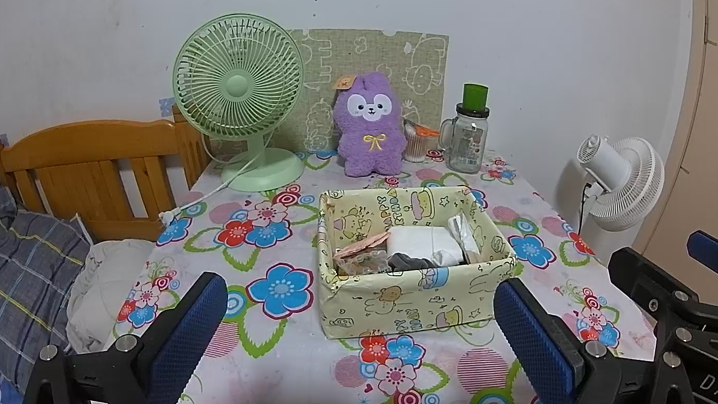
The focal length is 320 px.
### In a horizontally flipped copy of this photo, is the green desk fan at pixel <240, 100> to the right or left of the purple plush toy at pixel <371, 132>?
Right.

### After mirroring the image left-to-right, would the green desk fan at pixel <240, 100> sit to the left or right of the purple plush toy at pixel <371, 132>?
Right.

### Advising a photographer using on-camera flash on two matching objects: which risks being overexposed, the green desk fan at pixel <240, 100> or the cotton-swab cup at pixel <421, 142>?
The green desk fan.

